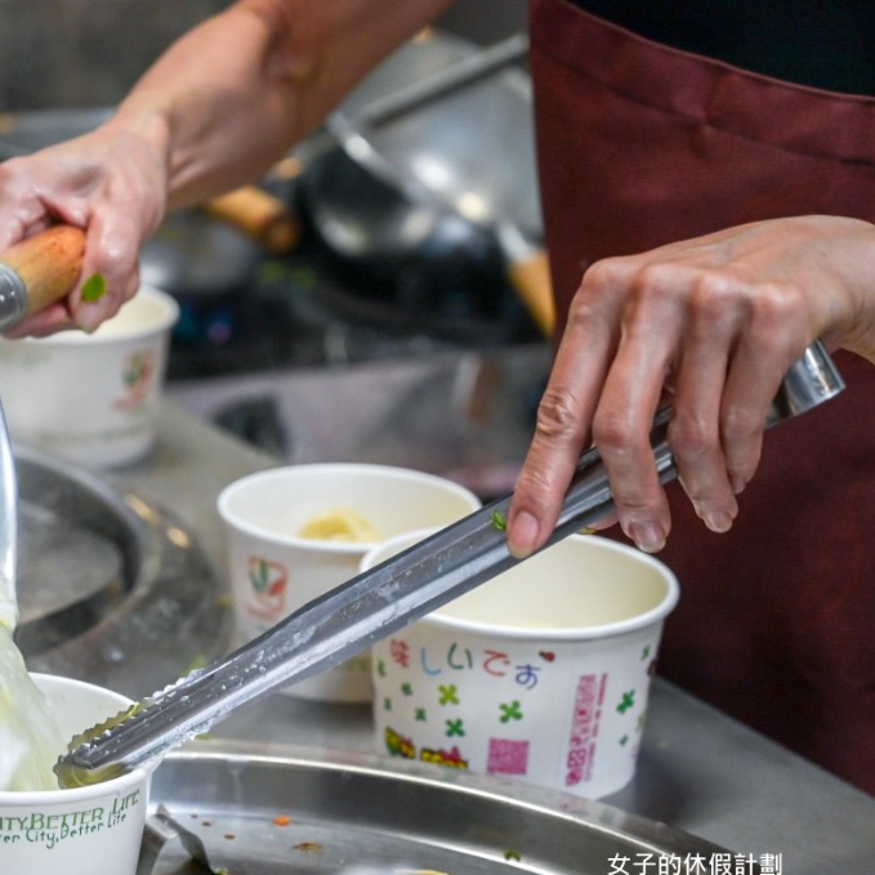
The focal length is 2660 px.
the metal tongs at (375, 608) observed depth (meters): 1.029
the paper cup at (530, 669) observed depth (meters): 1.171
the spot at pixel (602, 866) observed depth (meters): 1.144
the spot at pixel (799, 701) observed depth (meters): 1.366
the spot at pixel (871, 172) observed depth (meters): 1.262
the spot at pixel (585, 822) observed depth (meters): 1.151
